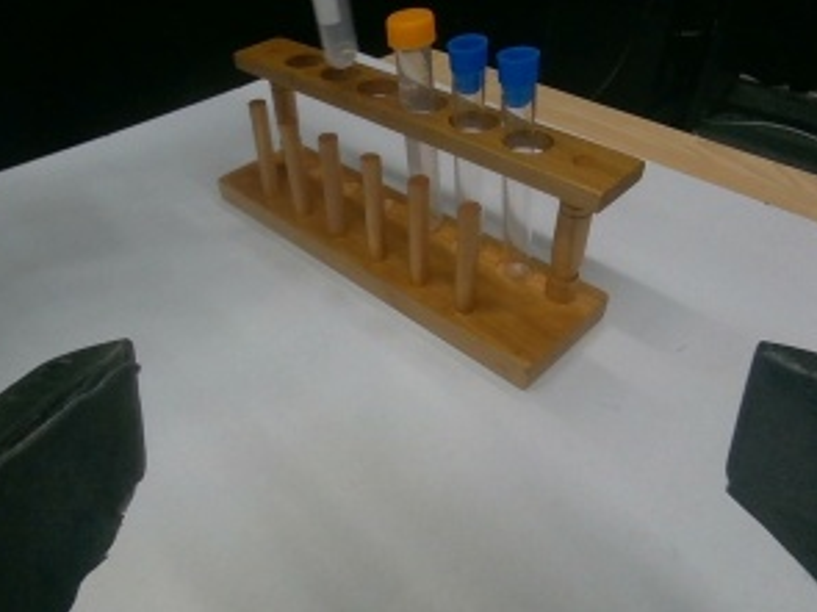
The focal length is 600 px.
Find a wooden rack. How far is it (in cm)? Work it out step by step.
Location: (513, 322)
Opposite edges: (380, 297), (447, 103)
Span in pixels = √((447 - 380)² + (297 - 103)²) = 205 px
True span ≈ 9.9 cm
Depth = focal length × true span / span in pixels = 600 × 9.9 / 205 = 29.0 cm
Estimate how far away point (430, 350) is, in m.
0.290
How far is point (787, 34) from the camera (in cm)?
178.5
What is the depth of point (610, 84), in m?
1.461
